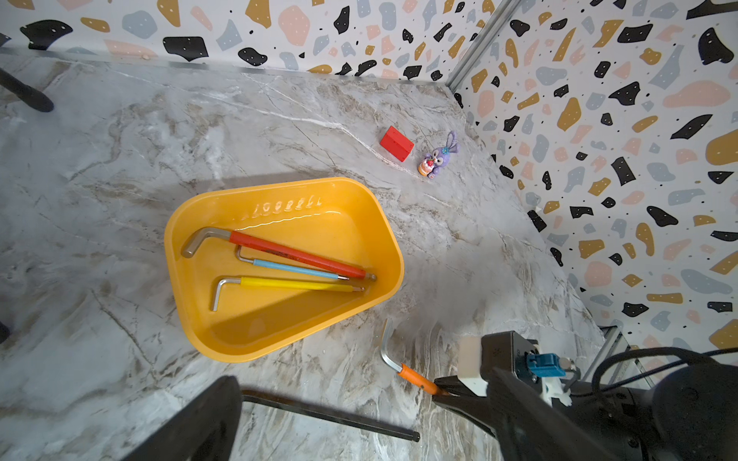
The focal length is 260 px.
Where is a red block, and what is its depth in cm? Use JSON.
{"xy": [396, 143], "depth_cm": 48.5}
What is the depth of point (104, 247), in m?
0.26
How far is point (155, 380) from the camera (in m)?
0.24
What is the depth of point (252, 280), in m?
0.30
